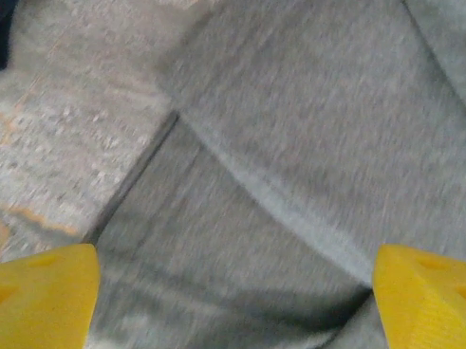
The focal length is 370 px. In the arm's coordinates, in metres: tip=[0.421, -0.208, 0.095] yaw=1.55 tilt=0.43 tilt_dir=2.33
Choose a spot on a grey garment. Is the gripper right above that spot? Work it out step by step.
Grey garment: at (203, 274)
Going straight down, the gripper lands at: (183, 181)
Error right in the image ≈ 0.009 m
Error up in the image ≈ -0.047 m
Image right, in the arm's axes = (cos(yaw), sin(yaw)) = (cos(1.55), sin(1.55)) = (0.021, 1.000)
Image up, in the arm's axes = (-sin(yaw), cos(yaw)) = (-1.000, 0.021)
Move = error right × image right + error up × image up = 0.009 × (0.021, 1.000) + (-0.047) × (-1.000, 0.021) = (0.047, 0.008) m
Target = tip + move = (0.421, -0.208) + (0.047, 0.008) = (0.468, -0.200) m
Distance to move = √(0.047² + 0.008²) = 0.048 m
Lined up (within 0.02 m)? 0.048 ≥ 0.02, so no
